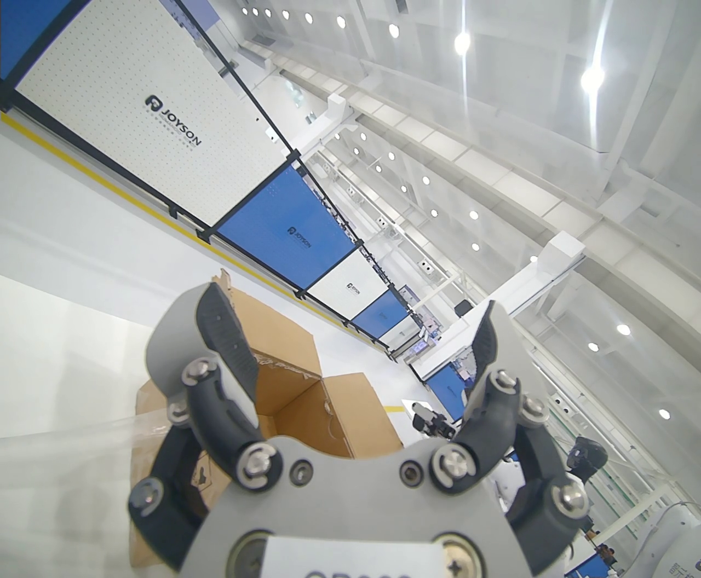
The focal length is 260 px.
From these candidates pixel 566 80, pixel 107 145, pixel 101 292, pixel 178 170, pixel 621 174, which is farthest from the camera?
pixel 621 174

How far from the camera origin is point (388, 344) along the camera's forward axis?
6.96 meters

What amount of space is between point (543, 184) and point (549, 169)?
1.673 ft

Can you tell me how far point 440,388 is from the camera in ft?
25.80

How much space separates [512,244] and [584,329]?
4.10m

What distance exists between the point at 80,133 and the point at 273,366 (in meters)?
2.24

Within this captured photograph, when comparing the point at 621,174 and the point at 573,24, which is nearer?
the point at 573,24

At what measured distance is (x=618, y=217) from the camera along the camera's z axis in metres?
6.78

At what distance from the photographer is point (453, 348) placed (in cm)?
788.9

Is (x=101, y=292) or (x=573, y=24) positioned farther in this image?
(x=573, y=24)

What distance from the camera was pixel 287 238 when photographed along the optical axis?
2981mm

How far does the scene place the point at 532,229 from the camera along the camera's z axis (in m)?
8.08

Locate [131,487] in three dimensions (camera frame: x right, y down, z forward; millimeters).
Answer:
(-280, 245, 299)

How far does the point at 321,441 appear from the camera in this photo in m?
0.53

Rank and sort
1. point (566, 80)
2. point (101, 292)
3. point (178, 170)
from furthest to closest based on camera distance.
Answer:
1. point (566, 80)
2. point (178, 170)
3. point (101, 292)

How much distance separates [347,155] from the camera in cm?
1035.4

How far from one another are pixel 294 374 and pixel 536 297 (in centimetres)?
918.9

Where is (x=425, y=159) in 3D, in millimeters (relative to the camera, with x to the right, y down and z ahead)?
(2478, -4716, 9335)

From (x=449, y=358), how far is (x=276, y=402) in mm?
8099

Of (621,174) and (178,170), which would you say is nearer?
(178,170)

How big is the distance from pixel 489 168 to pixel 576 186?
2.57m

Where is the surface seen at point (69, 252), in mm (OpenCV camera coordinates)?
(-1364, -176, 1151)

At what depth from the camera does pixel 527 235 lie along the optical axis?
26.530ft
